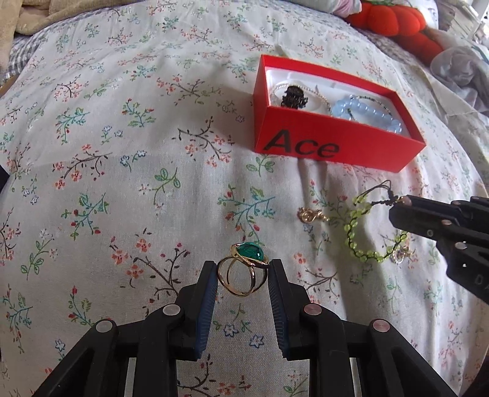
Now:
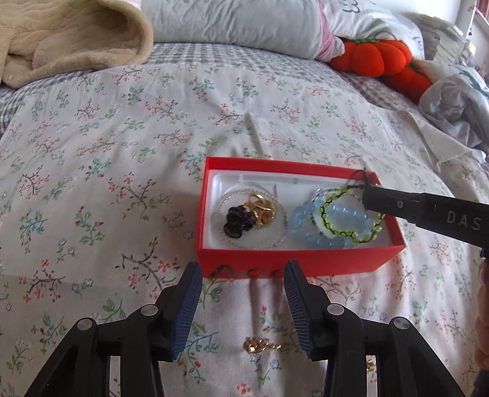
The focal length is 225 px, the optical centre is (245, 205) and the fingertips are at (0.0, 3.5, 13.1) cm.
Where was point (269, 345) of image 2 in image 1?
[320, 216]
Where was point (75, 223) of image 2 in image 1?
[122, 112]
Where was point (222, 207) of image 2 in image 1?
[275, 92]
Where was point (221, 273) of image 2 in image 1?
[276, 145]
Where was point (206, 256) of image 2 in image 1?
[272, 116]
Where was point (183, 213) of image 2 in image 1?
[234, 103]
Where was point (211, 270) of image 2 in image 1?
[270, 137]
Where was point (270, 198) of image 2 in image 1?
[314, 93]
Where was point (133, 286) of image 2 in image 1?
[191, 154]
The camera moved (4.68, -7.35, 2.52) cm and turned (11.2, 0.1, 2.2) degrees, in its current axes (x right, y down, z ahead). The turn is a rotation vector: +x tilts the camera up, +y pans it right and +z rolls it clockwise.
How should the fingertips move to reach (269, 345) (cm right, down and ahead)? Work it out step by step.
Same point in image 1: (320, 216)
Lens distortion: too large to triangulate
Depth by eye ≈ 16.3 cm
Right of the camera ≈ 2.0 cm
Down from the camera ≈ 11.8 cm
From the fingertips = (right, down, depth) - fingertips = (2.0, 11.8, 16.3) - (0.0, 3.5, 13.1) = (2.0, 8.3, 3.2) cm
Would the fingertips close on that exact spot? no
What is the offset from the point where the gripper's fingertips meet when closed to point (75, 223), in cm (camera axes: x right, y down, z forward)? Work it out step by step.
Same point in image 1: (122, 112)
Lens distortion: too large to triangulate
Depth by eye ≈ 19.1 cm
Right of the camera ≈ -18.2 cm
Down from the camera ≈ 1.9 cm
From the fingertips = (right, down, depth) - fingertips = (-18.2, 1.9, 19.1) - (0.0, 3.5, 13.1) = (-18.2, -1.6, 6.0) cm
Would the fingertips close on that exact spot? no
